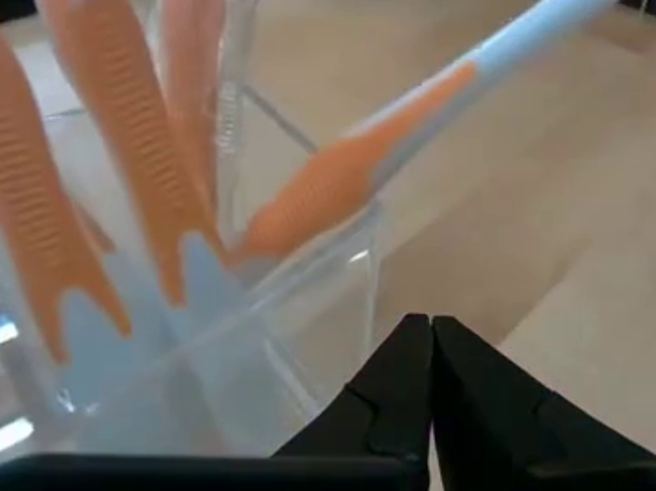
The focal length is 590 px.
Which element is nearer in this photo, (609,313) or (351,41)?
(609,313)

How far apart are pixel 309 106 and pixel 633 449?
0.726ft

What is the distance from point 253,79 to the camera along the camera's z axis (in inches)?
10.81

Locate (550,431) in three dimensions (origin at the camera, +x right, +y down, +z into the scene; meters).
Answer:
(0.024, 0.020, 0.062)

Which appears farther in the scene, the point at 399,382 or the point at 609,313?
the point at 609,313

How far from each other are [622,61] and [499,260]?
168mm

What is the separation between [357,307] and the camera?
186 mm

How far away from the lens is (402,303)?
0.19 meters

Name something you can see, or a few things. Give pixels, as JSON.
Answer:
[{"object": "clear wall", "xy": [238, 333]}]

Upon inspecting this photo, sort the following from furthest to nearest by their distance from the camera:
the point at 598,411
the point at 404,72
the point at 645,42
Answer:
the point at 645,42, the point at 404,72, the point at 598,411

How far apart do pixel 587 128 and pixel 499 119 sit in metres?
0.04

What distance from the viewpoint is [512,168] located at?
23.4 cm

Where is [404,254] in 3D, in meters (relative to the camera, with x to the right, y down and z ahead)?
(0.027, 0.003, 0.201)

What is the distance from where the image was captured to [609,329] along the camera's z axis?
0.589 ft

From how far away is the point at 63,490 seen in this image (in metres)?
0.04

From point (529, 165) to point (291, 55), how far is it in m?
0.13

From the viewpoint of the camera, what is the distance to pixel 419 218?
0.701 feet

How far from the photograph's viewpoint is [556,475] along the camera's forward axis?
0.05 m
